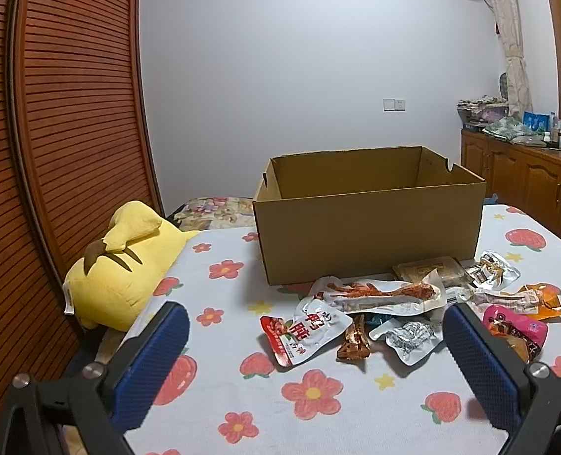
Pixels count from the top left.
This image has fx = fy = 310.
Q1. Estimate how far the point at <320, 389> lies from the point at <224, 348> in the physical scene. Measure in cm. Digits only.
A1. 11.6

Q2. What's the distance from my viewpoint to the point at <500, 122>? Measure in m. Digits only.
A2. 1.587

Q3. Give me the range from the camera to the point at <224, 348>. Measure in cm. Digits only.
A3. 31.1

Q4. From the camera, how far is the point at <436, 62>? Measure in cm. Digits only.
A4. 182.2

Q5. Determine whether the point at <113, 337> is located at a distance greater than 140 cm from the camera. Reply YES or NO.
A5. NO

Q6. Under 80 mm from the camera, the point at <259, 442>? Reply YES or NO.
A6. NO

